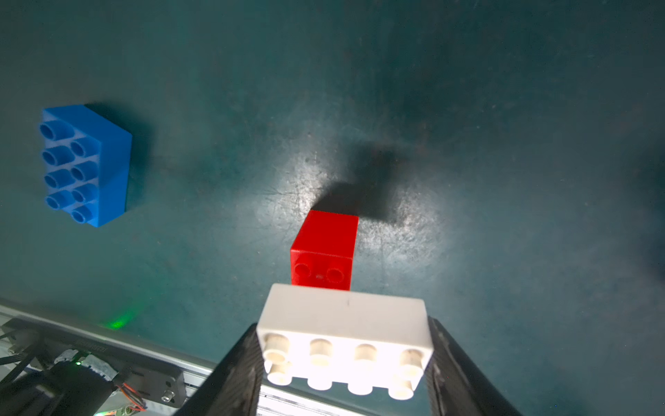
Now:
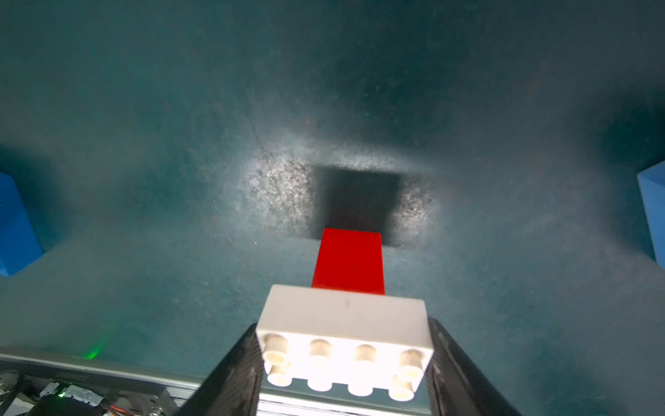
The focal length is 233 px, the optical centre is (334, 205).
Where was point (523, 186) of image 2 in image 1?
[600, 217]
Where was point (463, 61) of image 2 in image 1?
[574, 104]
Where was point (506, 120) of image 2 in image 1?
[598, 157]
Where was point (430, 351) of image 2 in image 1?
on the gripper
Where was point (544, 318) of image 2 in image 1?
[591, 348]
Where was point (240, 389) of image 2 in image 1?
on the gripper
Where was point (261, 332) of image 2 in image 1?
on the gripper
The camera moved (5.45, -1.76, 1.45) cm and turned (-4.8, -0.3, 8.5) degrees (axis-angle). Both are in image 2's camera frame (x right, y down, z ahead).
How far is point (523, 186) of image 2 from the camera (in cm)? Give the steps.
Match in image 1: (600, 217)
Lens distortion: small
Without the rotation = (600, 217) rotated by (4.8, 0.3, -8.5) degrees = (602, 158)
Shift in x = 602 - 523 = 79 px
Pixels from centre = 602 - 334 = 268 px
Depth = (focal length · move right - pixels from centre · move ahead) / shift = (233 · 5.45 - 268 · 1.45) / 79 = (1269.85 - 388.6) / 79 = 881.25 / 79 = 11.2 cm
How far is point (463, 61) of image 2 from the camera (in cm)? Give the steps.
Match in image 1: (574, 104)
Lens distortion: small, but non-square pixels can throw off triangulation
Depth by eye ≈ 8.8 cm
